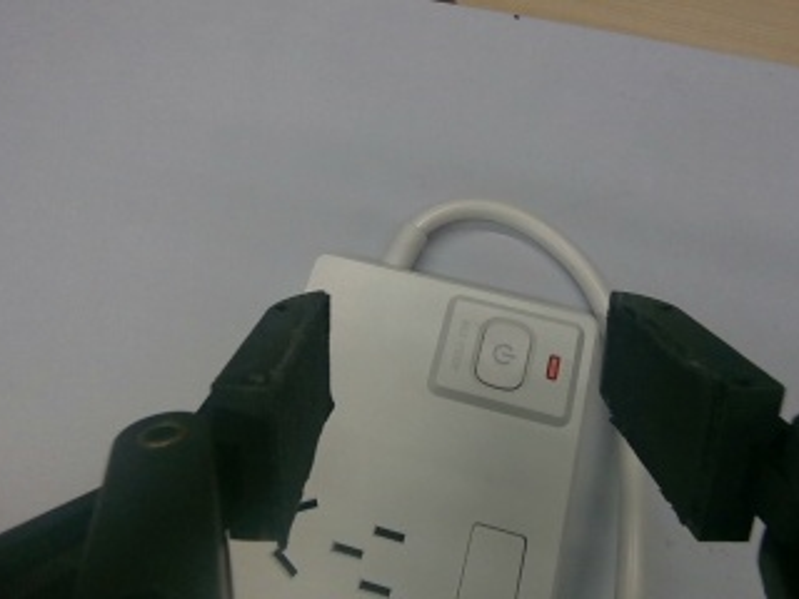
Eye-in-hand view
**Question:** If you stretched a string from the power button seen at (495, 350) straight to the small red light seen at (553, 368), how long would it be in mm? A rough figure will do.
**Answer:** 16mm.

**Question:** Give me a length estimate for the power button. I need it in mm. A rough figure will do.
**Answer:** 19mm.

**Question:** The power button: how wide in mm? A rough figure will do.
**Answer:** 13mm.

